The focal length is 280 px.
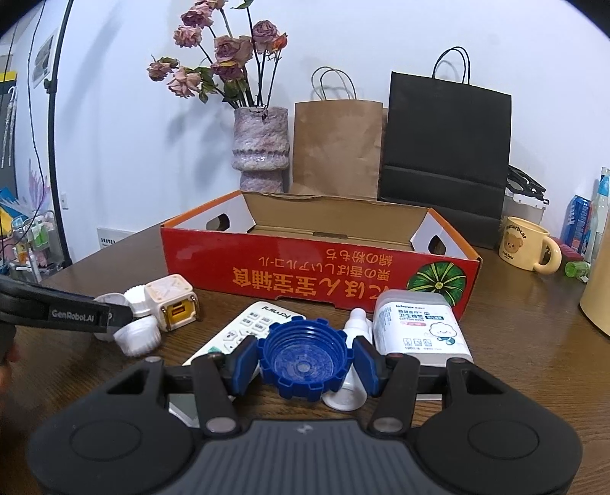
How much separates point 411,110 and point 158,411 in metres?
0.581

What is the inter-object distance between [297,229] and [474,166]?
0.367 metres

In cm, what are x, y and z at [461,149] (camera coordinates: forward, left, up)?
(44.7, -29.8, 24.2)

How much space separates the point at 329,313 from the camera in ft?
0.904

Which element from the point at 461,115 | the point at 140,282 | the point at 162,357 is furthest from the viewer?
the point at 461,115

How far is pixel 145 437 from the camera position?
45 millimetres

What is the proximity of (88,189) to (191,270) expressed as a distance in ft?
3.924

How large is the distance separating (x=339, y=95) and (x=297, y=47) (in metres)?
0.178

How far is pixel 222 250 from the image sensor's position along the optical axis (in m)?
0.273

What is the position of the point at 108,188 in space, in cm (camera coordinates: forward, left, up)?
(94.4, 83.7, 36.5)

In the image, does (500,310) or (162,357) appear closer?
(162,357)

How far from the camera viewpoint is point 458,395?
66mm

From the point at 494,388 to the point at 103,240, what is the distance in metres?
1.431

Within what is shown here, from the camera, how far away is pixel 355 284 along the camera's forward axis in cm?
26.4

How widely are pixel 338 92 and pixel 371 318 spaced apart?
0.565 meters

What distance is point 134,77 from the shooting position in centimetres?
69.7

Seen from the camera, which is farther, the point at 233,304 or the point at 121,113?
the point at 121,113

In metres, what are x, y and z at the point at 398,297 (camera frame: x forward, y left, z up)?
(0.220, -0.075, -0.019)

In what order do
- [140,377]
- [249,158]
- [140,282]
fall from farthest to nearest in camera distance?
[249,158] → [140,282] → [140,377]

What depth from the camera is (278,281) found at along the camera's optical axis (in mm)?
279

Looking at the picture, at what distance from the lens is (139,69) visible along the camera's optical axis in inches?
26.68

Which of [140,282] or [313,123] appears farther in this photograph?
[313,123]

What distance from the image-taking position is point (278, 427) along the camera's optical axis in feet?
0.181
